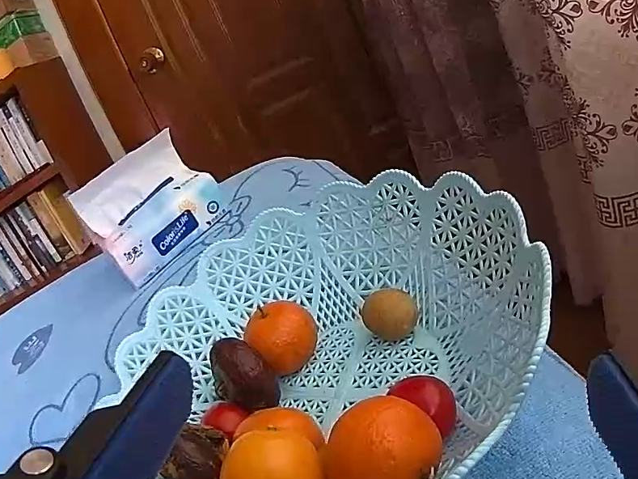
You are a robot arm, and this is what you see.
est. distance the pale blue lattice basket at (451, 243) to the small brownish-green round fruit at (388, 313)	47 mm
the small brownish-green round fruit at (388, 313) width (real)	28 mm
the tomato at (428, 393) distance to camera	179 mm
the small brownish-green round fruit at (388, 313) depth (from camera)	235 mm
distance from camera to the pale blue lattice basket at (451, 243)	248 mm
